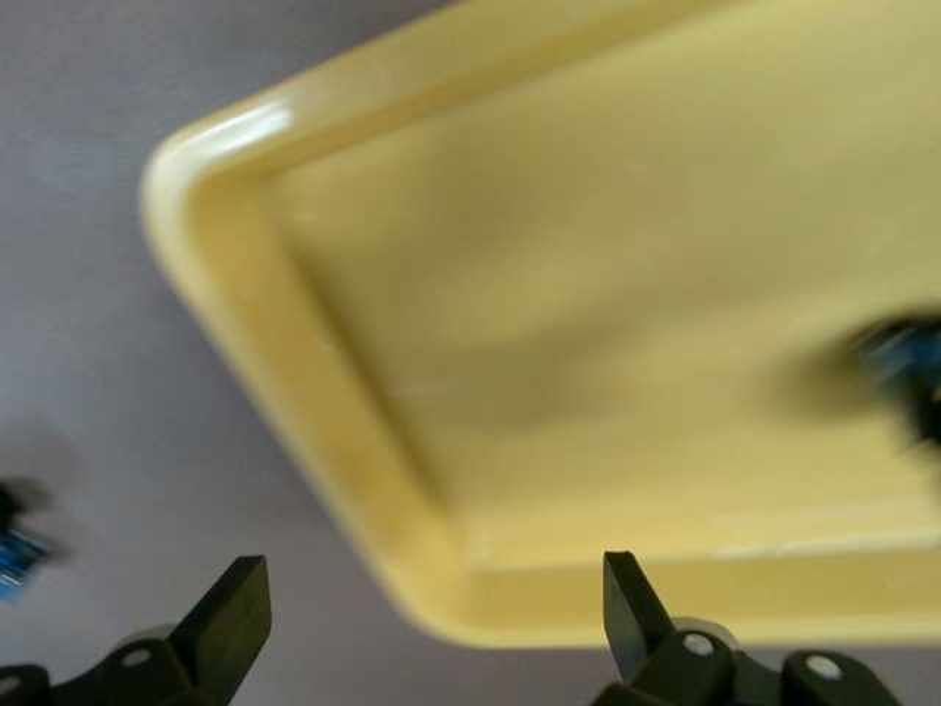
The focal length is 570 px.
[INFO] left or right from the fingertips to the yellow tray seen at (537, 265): right
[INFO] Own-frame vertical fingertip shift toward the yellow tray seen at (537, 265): up
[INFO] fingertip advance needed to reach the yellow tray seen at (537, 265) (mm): 38
